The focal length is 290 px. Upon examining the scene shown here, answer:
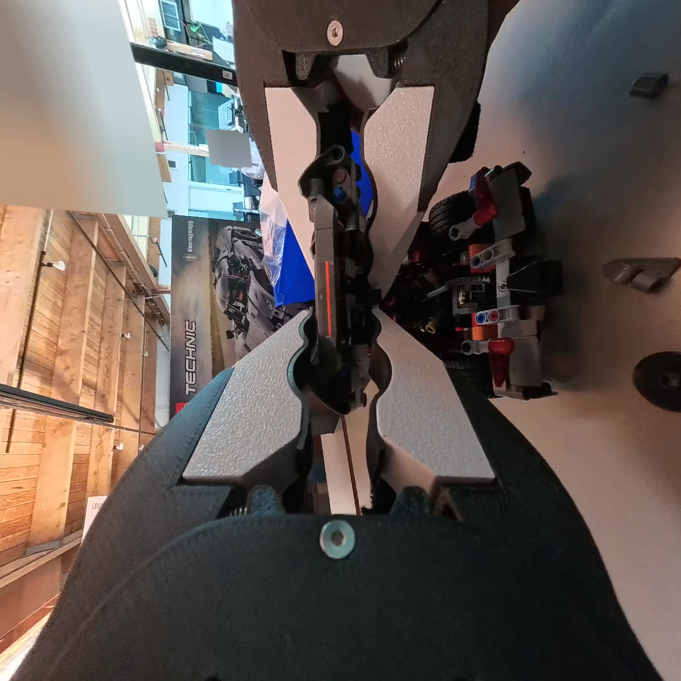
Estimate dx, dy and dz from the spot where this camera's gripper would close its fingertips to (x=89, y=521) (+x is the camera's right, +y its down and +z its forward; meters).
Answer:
(-0.337, 0.259, 0.231)

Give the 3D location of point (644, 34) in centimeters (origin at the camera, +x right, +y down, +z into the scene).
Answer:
(12.7, -12.8, 11.9)

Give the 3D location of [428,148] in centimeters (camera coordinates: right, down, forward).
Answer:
(3.3, -7.3, 10.8)

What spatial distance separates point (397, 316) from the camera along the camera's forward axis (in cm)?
20.5

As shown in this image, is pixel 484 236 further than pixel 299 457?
Yes

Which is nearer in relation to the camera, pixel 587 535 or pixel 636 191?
pixel 587 535

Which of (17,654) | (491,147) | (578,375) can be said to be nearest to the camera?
(578,375)

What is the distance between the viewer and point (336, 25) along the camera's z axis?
94mm

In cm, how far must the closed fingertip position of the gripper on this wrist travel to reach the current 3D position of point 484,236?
9.2

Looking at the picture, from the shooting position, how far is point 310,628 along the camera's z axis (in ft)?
0.131

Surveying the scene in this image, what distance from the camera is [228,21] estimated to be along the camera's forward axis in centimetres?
350.6

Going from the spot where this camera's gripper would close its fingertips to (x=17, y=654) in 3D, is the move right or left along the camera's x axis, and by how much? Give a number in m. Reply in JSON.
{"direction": "left", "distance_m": 2.219}

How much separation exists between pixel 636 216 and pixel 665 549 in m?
0.142

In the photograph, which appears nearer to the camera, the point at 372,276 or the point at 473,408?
the point at 473,408

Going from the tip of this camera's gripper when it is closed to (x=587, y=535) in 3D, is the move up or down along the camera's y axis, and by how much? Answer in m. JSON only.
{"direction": "down", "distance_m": 0.052}

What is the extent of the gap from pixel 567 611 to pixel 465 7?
0.471ft

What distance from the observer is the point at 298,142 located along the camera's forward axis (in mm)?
124

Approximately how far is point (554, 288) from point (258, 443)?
146mm

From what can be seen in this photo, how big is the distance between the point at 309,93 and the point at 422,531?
0.156m

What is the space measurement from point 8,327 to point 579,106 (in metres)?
4.239

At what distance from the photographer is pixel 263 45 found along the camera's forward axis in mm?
108

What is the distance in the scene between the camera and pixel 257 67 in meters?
0.113

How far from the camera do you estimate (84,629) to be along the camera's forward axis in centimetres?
4.2

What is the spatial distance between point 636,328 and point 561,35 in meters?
0.155

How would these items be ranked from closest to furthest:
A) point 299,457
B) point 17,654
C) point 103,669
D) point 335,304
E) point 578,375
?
point 103,669
point 299,457
point 335,304
point 578,375
point 17,654

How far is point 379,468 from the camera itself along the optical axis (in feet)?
0.239

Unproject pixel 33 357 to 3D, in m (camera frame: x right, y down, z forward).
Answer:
(-3.649, 0.205, 3.400)
